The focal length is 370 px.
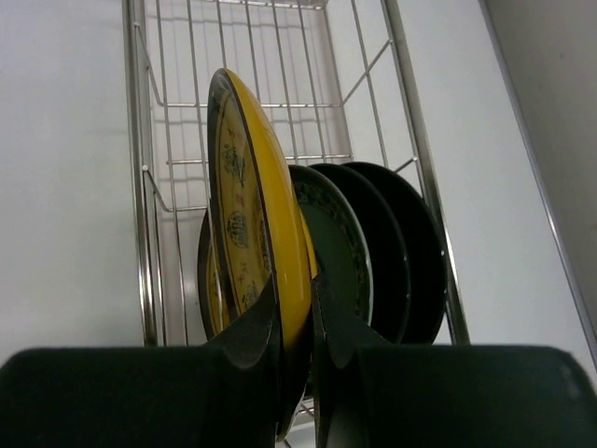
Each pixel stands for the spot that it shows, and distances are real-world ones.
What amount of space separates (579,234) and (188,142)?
486 mm

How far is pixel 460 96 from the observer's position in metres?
0.45

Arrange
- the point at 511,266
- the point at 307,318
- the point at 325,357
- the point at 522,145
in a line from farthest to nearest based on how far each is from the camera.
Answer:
the point at 522,145 > the point at 511,266 > the point at 307,318 > the point at 325,357

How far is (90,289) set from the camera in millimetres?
293

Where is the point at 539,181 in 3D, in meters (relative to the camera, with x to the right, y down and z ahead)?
(0.291, -0.058, 0.452)

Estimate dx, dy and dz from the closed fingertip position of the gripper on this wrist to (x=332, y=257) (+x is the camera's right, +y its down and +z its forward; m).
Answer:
(0.019, -0.005, 0.067)

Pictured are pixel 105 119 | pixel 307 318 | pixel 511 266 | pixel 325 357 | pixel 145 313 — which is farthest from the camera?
pixel 511 266

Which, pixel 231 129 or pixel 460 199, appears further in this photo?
pixel 460 199

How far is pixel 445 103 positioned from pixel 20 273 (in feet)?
1.50

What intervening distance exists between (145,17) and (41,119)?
0.13m

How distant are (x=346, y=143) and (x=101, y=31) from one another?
25.8cm

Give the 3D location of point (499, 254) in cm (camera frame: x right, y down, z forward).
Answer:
(21.8, 2.9, 41.0)

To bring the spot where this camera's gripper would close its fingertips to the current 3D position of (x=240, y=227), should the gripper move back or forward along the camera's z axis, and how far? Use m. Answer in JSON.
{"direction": "forward", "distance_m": 0.050}

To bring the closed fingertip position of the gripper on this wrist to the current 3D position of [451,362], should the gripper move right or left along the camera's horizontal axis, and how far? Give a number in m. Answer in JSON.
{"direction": "right", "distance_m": 0.016}

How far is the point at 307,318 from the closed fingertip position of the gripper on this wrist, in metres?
0.04

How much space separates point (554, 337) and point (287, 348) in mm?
425

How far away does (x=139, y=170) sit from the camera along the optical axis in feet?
0.62

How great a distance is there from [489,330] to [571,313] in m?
0.12

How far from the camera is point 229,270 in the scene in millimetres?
211

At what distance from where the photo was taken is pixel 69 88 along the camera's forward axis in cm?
32.3

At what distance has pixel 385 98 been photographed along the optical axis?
0.41 m

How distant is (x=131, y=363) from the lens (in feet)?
0.11

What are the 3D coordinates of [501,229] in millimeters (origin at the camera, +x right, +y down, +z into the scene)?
(225, 1, 419)

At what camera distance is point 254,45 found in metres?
0.38

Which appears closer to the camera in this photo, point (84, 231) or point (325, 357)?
point (325, 357)

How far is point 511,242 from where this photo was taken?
418mm
